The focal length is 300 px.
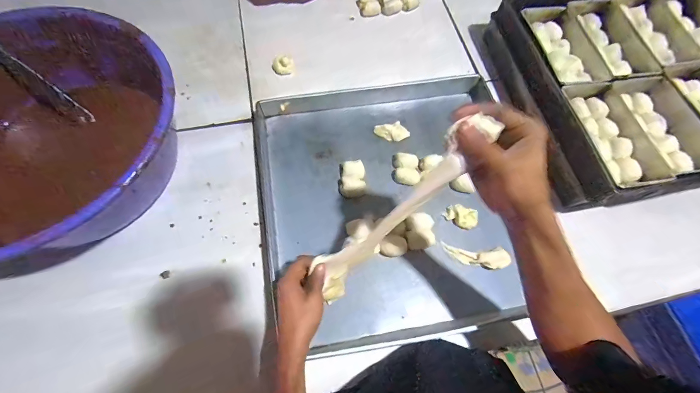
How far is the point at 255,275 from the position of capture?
495 millimetres

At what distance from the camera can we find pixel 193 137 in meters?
0.58

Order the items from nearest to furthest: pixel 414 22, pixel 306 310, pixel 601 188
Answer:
1. pixel 306 310
2. pixel 601 188
3. pixel 414 22

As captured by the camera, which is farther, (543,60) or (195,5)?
(195,5)

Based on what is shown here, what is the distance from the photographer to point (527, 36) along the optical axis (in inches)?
22.93

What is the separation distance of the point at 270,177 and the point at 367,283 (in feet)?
0.84

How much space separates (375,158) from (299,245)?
0.22 meters

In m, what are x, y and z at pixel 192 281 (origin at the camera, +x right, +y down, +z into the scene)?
(-0.254, 0.138, 0.486)

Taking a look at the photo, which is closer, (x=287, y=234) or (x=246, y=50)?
(x=287, y=234)

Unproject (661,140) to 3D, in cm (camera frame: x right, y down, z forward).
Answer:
(54.8, -9.8, 52.8)

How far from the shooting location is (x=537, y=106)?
591mm

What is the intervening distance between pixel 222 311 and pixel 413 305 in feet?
1.01

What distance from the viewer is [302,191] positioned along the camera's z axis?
0.55 m

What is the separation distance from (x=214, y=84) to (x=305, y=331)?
1.753ft

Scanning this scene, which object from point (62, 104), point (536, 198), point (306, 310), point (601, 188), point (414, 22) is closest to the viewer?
point (536, 198)

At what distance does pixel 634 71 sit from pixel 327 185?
0.66 metres

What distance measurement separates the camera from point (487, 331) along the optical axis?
0.49 meters

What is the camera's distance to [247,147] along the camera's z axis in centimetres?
58.0

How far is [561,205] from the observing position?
566 mm

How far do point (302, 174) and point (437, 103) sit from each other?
0.981 ft

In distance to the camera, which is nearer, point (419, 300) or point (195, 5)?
point (419, 300)

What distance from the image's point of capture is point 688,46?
583 mm

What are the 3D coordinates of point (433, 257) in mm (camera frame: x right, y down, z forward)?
(145, 105, 522)
